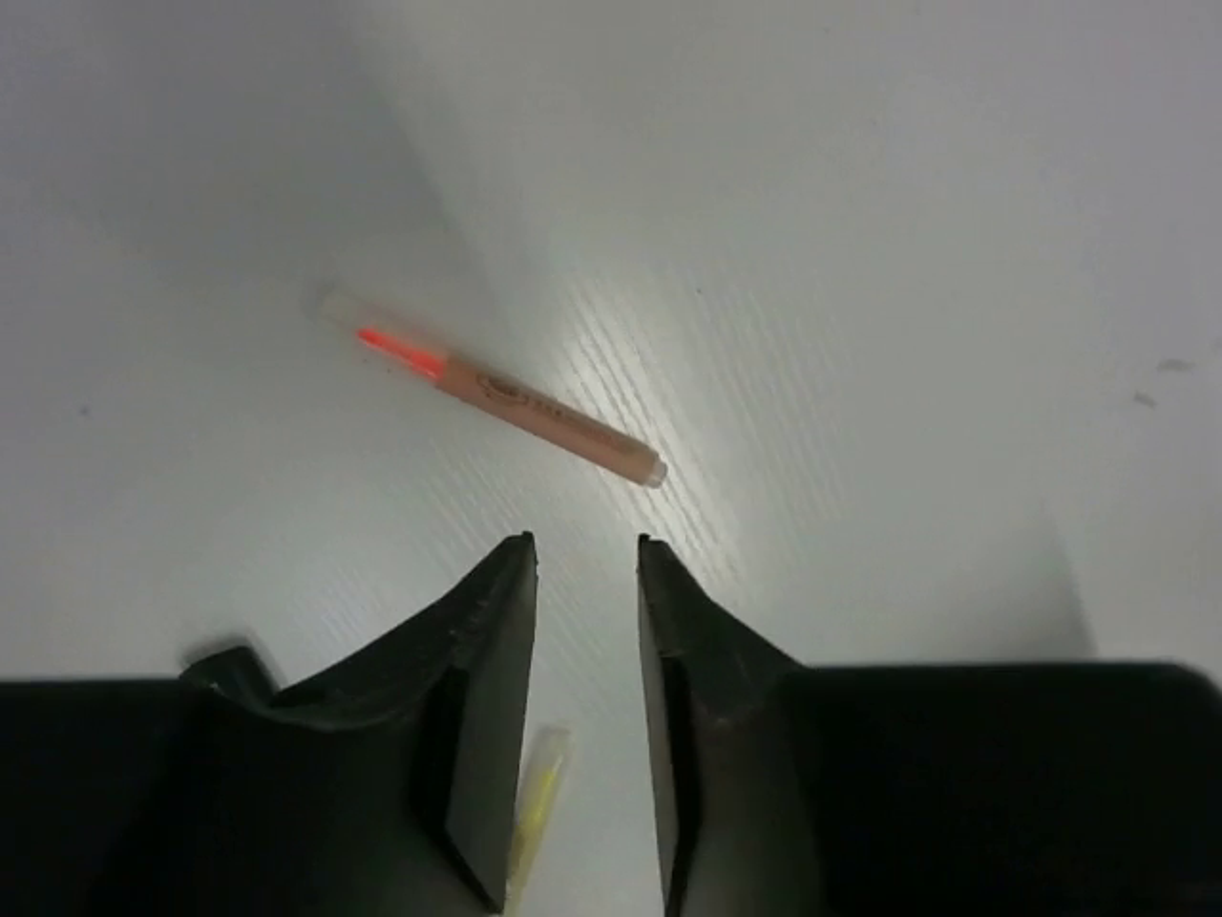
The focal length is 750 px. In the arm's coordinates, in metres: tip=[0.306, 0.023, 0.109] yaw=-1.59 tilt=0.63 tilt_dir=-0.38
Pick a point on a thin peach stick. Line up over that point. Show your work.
Thin peach stick: at (497, 392)
Going straight down, the gripper lands at: (520, 434)
Error right in the picture: about -0.007 m
Error up in the picture: about 0.014 m
Picture right, in the arm's axes = (cos(yaw), sin(yaw)) = (cos(-1.59), sin(-1.59)) = (-0.019, -1.000)
Picture up, in the arm's axes = (-sin(yaw), cos(yaw)) = (1.000, -0.019)
Move = error right * picture right + error up * picture up = -0.007 * (-0.019, -1.000) + 0.014 * (1.000, -0.019) = (0.014, 0.007) m
Goal = tip + move = (0.306, 0.023) + (0.014, 0.007) = (0.320, 0.030) m
Distance to move = sqrt(0.014^2 + 0.007^2) = 0.016 m
Lined up to begin with (within 0.02 m)? 0.016 < 0.02, so yes
